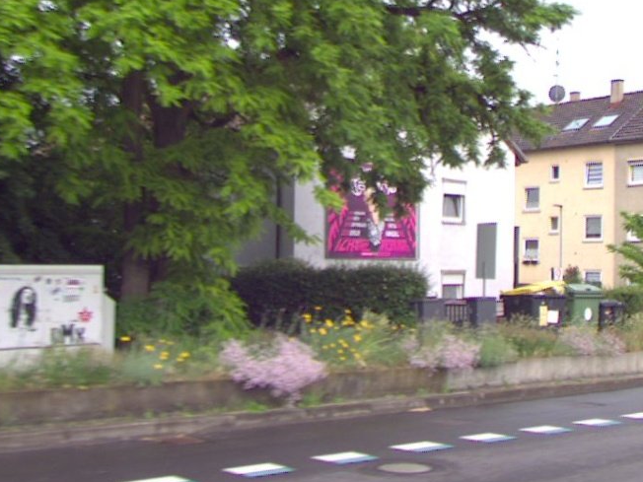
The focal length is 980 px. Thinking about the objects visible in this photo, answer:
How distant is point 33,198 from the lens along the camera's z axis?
14973mm

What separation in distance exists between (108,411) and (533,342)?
7643 millimetres

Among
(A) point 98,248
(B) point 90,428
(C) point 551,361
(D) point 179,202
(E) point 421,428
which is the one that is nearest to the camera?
(B) point 90,428

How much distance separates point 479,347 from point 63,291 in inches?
249

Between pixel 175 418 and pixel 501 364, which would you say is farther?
pixel 501 364

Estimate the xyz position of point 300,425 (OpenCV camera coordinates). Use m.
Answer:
(-0.24, 1.99, 10.91)

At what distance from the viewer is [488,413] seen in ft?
38.9

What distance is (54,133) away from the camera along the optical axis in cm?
1244

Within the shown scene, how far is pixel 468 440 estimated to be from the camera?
9.70 meters

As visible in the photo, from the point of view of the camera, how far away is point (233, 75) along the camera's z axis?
15.7 metres

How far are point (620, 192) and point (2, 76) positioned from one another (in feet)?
130

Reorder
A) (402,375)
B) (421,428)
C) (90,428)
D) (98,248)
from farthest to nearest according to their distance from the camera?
(98,248) → (402,375) → (421,428) → (90,428)

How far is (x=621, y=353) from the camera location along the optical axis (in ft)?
53.7

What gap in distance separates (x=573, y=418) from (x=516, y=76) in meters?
8.48

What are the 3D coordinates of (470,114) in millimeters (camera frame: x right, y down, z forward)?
(3012, -2455, 19967)

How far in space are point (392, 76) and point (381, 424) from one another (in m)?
7.49

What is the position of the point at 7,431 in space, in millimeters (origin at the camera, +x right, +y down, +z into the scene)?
(-2930, 1706, 9025)

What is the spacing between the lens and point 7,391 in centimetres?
951

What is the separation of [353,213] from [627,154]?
1045 inches

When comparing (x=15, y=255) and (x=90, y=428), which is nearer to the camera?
(x=90, y=428)

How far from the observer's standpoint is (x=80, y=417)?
32.4ft

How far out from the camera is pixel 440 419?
11313 mm

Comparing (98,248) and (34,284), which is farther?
(98,248)
